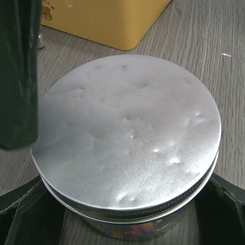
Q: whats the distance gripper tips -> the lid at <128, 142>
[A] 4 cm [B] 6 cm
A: [B]
